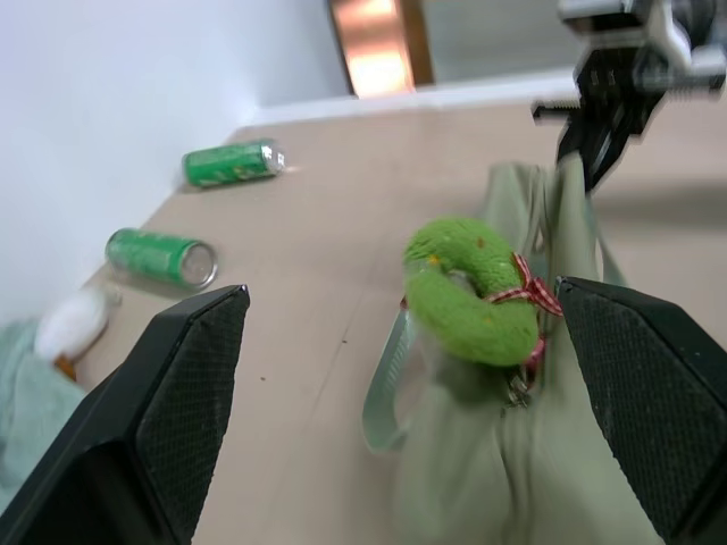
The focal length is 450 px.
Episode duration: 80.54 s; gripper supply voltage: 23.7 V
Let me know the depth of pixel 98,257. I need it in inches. 23.0 inches
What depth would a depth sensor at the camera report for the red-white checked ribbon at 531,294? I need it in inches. 7.7 inches
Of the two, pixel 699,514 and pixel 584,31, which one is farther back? Pixel 584,31
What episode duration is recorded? The recorded episode duration is 80.54 s.
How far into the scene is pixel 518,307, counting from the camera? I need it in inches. 7.4 inches
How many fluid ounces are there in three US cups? There are 24 US fluid ounces in three US cups.
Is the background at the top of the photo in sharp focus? No, the background at the top of the photo is blurred.
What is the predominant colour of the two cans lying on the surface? The two cans are predominantly green.
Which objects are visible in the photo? Two cans, a fuzzy curved object with a ribbon, a fabric bag-like item, another gripper and a light teal cloth.
